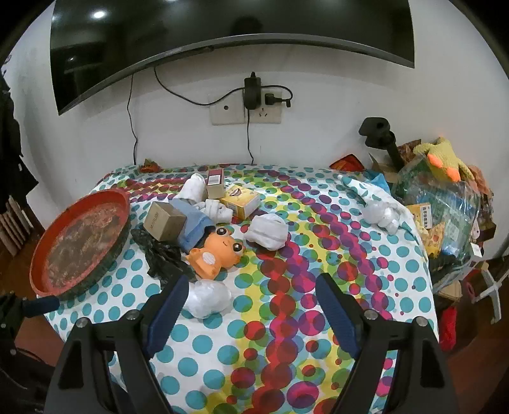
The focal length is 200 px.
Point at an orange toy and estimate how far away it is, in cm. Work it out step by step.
Position in the image: (219, 252)
Endpoints: (205, 241), (227, 268)
Size in the image = √((227 - 205)² + (268 - 241)²) = 35 px
Actual size ≈ 4.7 cm
Depth = focal length · actual size / size in the image = 200 · 4.7 / 35 = 26.9 cm
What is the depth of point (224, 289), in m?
0.211
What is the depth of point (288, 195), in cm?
39.6
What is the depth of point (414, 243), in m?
0.251
